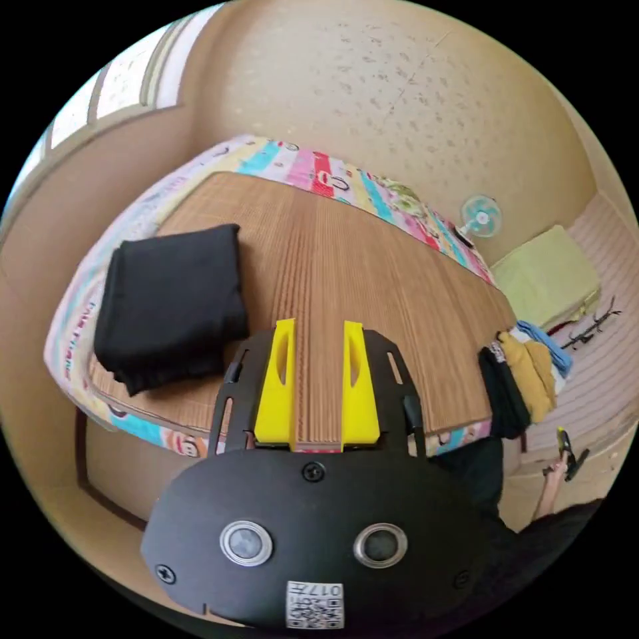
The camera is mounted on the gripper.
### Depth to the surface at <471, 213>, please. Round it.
Depth: 97 cm.

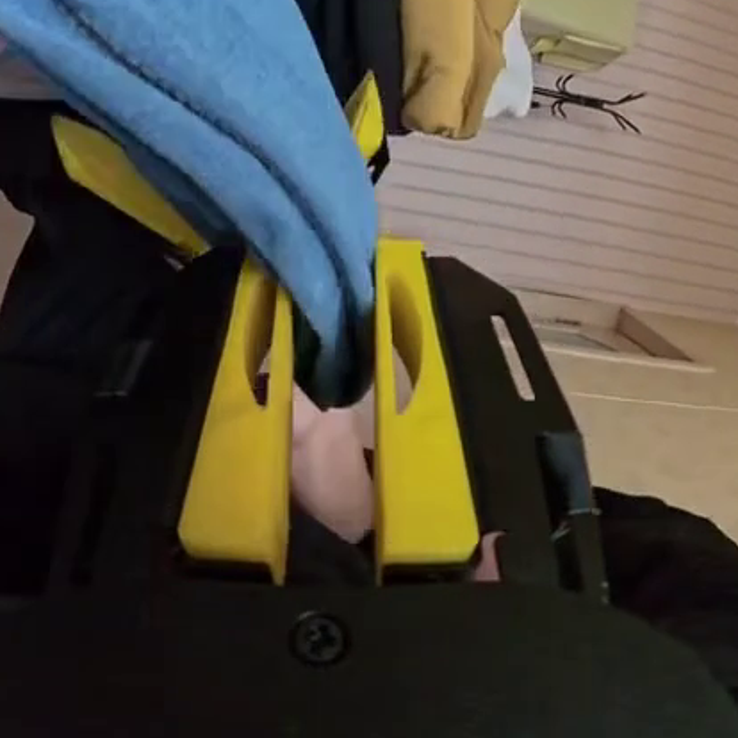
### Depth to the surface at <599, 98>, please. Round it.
Depth: 199 cm.

